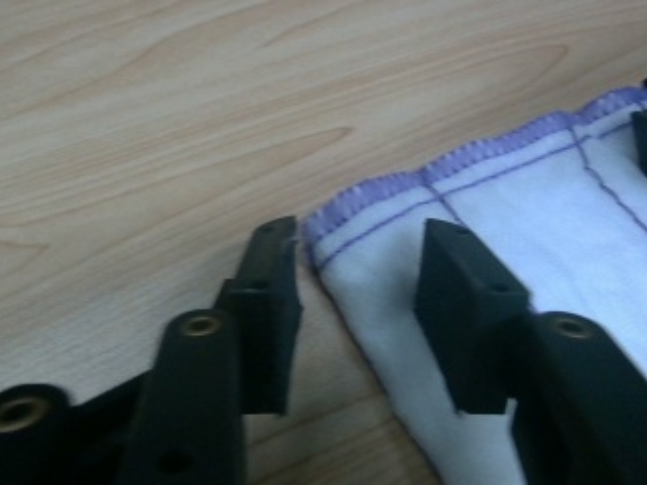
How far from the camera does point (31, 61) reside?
0.465 feet

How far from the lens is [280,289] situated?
0.245 ft

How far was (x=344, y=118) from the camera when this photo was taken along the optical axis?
140 mm

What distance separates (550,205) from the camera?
0.109m

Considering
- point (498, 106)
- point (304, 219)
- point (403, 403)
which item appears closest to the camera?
point (403, 403)

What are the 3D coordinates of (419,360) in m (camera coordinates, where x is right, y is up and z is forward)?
(0.019, -0.024, 0.089)

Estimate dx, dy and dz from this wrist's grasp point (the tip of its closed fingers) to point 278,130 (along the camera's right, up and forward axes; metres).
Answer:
(-0.023, 0.042, 0.022)

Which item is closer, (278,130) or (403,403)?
(403,403)

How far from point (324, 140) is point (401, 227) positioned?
0.048 m

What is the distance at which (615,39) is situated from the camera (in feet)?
0.567

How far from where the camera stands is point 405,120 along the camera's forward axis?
0.142m

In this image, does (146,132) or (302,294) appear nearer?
(302,294)

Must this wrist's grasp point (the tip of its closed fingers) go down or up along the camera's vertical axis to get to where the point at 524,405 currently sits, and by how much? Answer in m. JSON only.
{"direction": "down", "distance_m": 0.017}

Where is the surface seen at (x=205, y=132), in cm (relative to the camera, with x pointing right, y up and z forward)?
(-3.6, 3.3, 13.3)

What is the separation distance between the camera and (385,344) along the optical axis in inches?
3.64

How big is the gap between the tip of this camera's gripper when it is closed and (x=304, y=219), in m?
0.020

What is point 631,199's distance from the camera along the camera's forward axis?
0.118 meters

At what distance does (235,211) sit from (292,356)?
1.81 inches

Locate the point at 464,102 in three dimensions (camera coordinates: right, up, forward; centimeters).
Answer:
(4.8, 4.8, 14.9)

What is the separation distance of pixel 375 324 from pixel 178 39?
122mm

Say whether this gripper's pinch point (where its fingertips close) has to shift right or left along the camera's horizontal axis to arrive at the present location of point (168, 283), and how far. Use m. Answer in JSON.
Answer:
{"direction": "left", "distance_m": 0.047}

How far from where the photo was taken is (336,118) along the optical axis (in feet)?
0.460

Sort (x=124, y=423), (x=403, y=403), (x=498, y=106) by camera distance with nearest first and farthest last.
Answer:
1. (x=124, y=423)
2. (x=403, y=403)
3. (x=498, y=106)

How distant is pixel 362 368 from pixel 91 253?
73mm

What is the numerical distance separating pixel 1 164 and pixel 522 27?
0.613 ft

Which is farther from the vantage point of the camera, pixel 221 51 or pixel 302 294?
pixel 221 51
